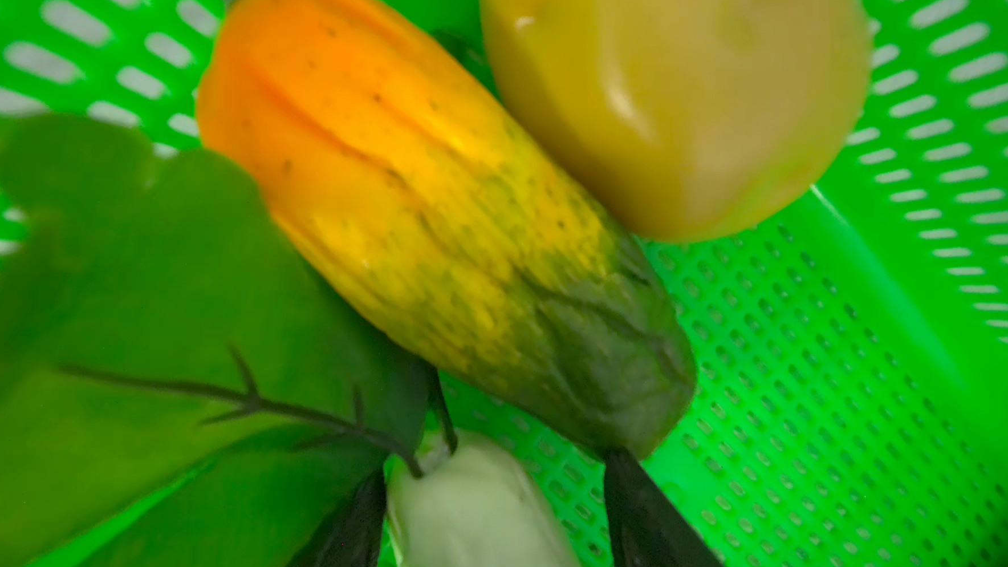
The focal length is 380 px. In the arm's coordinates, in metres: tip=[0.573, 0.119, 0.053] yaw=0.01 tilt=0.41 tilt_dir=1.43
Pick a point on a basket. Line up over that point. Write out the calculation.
Basket: pixel (848, 465)
Going straight down, the gripper lands at: (485, 475)
Offset right in the picture ~ 0.140 m
Offset up in the picture ~ -0.027 m (measured parallel to the ground, though from here the point appears above the landing spot)
Picture right, in the arm's axes = (cos(yaw), sin(yaw)) = (cos(0.01), sin(0.01)) = (1.000, 0.010)
Picture up, in the arm's axes = (-sin(yaw), cos(yaw)) = (-0.010, 1.000)
Move = offset right * picture right + offset up * picture up = 0.140 * (1.000, 0.010) + (-0.027) * (-0.010, 1.000) = (0.140, -0.026) m
New position = tip + move = (0.573, 0.119) + (0.140, -0.026) = (0.713, 0.093) m
Distance to move = sqrt(0.140**2 + (-0.026)**2) = 0.142 m
Already lined up (within 0.02 m)? 0.142 >= 0.02, so no
